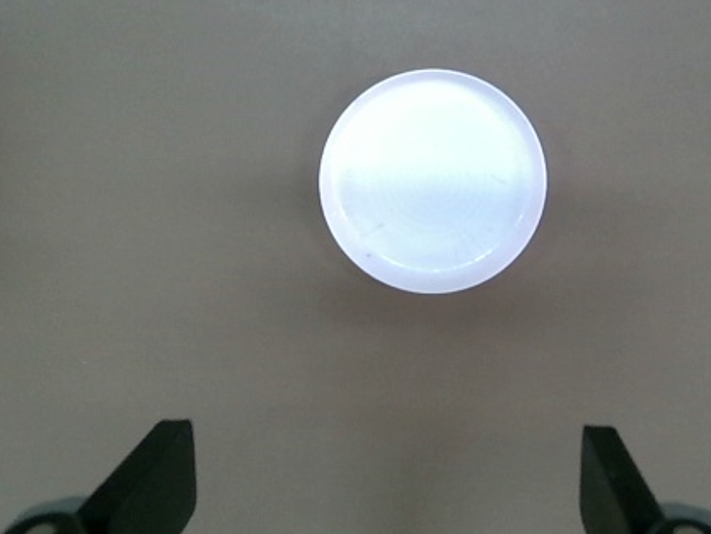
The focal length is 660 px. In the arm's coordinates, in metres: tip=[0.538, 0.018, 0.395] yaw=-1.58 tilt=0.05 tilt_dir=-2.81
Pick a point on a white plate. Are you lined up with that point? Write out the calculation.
White plate: at (430, 168)
Where the gripper would land: (411, 195)
Gap right in the image: about 0.016 m
Gap up in the image: about 0.023 m
Image right, in the arm's axes = (cos(yaw), sin(yaw)) = (cos(-1.58), sin(-1.58)) = (-0.009, -1.000)
Image up, in the arm's axes = (-sin(yaw), cos(yaw)) = (1.000, -0.009)
Move = gap right * image right + gap up * image up = 0.016 * (-0.009, -1.000) + 0.023 * (1.000, -0.009) = (0.023, -0.016) m
Goal = tip + move = (0.538, 0.018) + (0.023, -0.016) = (0.561, 0.002) m
Length of the move = sqrt(0.023^2 + (-0.016)^2) = 0.028 m
Lined up (within 0.02 m)? 0.028 >= 0.02, so no
